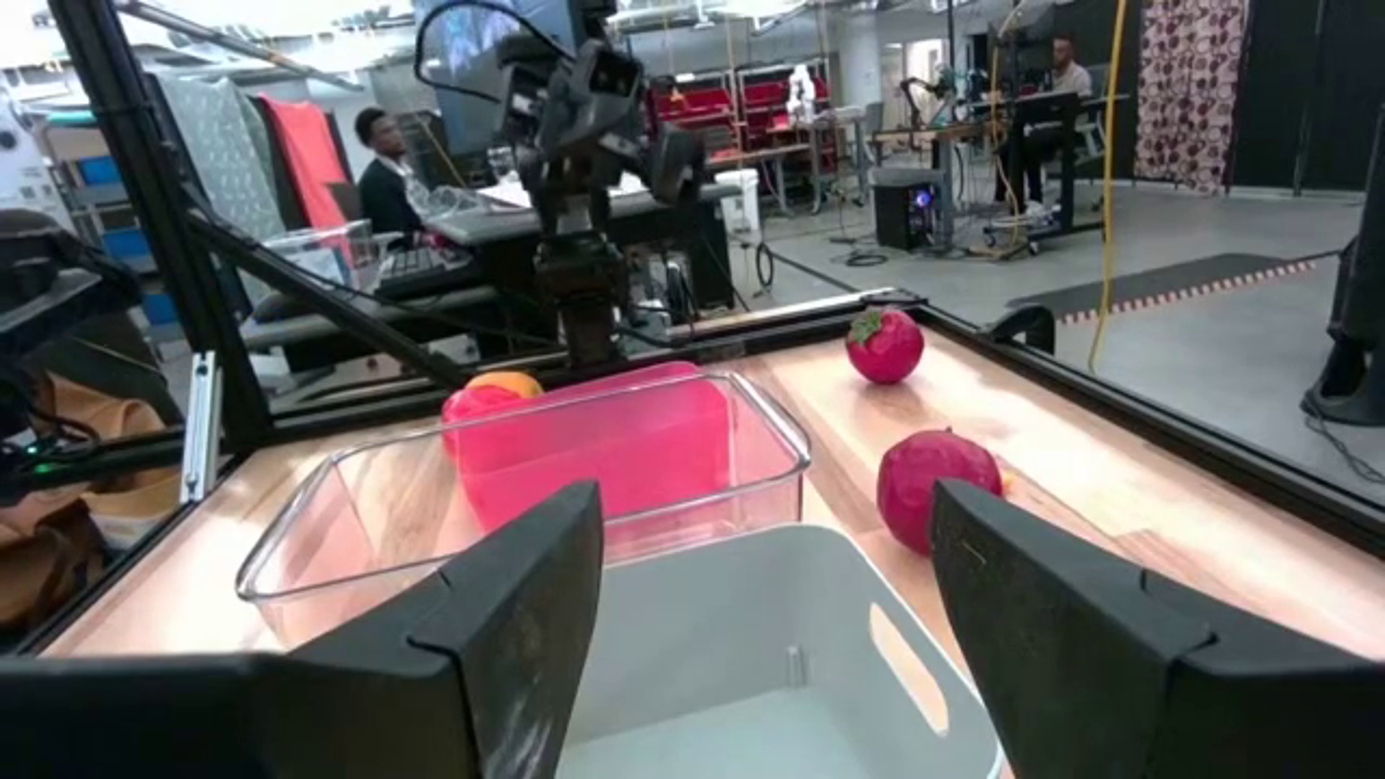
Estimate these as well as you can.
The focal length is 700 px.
A grasp on the red tomato at pixel column 888, row 336 requires a jaw opening of about 65 millimeters.
From the lens, the red tomato at pixel column 888, row 336 is about 610 millimeters away.
